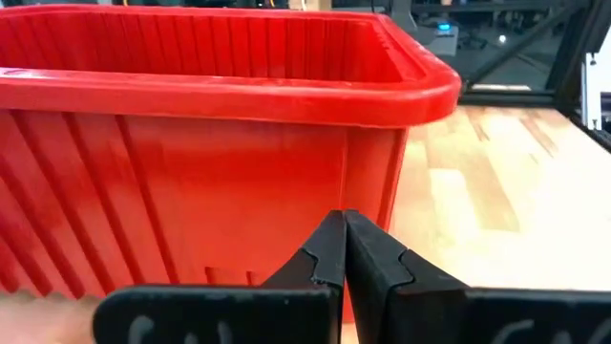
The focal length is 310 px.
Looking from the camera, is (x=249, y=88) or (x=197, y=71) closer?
(x=249, y=88)

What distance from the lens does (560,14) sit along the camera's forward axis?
62.3 cm

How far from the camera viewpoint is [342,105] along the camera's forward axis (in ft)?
0.413

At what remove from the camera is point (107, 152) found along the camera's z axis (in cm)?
17.1

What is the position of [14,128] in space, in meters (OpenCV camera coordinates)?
(-0.161, -0.025, 0.168)

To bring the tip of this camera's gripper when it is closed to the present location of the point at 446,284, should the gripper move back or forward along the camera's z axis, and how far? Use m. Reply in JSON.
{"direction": "back", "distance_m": 0.050}

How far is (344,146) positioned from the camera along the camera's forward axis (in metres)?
0.150

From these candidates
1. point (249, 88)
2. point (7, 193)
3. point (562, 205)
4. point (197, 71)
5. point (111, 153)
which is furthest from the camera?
point (197, 71)

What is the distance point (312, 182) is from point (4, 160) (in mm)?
188

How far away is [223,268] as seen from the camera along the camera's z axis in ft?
0.712

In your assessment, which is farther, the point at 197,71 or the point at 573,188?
the point at 197,71

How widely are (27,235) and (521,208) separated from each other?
49.9cm

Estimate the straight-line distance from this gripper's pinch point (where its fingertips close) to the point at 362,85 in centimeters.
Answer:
6.3

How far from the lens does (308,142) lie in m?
0.150

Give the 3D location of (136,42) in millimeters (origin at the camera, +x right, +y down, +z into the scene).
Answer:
(-306, -236, 547)

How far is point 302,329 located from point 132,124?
0.158 meters

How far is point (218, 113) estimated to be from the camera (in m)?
0.133

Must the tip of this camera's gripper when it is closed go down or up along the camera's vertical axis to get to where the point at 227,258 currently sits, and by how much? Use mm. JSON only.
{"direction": "down", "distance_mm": 38}

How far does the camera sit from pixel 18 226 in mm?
220

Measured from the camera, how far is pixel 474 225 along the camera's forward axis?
358 millimetres

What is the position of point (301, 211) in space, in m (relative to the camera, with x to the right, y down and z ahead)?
(-0.004, 0.021, 0.177)

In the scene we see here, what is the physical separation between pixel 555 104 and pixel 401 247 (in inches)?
31.58

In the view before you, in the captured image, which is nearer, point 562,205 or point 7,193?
point 7,193

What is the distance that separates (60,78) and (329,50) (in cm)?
43.4

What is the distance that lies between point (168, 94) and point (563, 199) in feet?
1.563

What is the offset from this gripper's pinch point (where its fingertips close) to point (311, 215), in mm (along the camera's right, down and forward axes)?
(-8, 4, 68)

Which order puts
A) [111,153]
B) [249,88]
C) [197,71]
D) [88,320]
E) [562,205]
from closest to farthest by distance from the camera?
[249,88] < [111,153] < [88,320] < [562,205] < [197,71]
